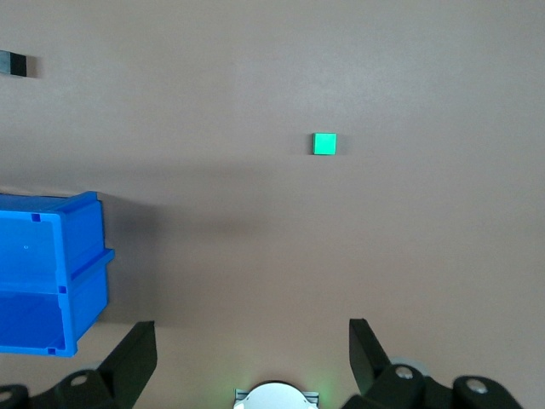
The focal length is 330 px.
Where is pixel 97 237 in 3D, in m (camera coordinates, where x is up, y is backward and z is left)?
(-0.059, -0.619, 0.335)

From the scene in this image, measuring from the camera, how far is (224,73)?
56.3 cm

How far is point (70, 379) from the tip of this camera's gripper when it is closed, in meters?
0.081

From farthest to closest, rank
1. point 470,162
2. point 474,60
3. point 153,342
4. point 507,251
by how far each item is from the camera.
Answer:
point 507,251 > point 470,162 > point 474,60 > point 153,342

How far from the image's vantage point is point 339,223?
62.4cm

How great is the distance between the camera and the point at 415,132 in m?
0.575

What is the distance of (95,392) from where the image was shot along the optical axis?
9.7 cm

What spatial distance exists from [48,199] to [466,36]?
0.774 m

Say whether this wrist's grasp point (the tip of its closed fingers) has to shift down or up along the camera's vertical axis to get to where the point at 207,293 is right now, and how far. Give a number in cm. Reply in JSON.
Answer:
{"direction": "down", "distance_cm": 12.0}

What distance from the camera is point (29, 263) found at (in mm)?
662

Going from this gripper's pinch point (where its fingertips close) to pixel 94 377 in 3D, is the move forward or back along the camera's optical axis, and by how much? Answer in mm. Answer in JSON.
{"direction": "back", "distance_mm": 59}

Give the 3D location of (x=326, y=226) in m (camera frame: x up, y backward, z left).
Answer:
(-0.039, -0.627, -0.099)

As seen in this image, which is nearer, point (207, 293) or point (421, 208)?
point (421, 208)

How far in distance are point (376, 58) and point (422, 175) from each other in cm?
21.9

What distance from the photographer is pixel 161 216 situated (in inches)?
24.99

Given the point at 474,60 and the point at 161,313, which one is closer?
the point at 474,60

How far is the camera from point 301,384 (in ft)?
2.371

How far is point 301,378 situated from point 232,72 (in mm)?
640

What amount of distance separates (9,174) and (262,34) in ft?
1.779

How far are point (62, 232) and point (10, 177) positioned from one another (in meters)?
0.250

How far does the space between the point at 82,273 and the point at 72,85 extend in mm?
331

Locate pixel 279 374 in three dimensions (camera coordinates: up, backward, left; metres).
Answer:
(-0.370, -0.719, -0.011)

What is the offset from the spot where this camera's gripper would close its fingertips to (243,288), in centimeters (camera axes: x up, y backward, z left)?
(-10.7, -50.4, 5.1)

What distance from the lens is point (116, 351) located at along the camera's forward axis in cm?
12.1

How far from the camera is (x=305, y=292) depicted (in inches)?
26.15

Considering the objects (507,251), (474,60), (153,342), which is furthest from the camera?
(507,251)

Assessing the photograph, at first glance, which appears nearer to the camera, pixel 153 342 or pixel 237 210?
pixel 153 342
